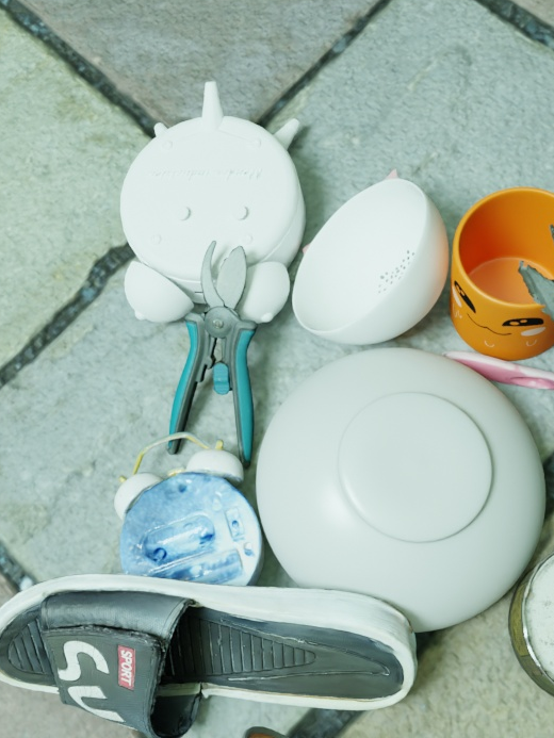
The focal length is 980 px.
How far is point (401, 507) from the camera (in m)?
0.55
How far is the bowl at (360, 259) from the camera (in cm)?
63.3
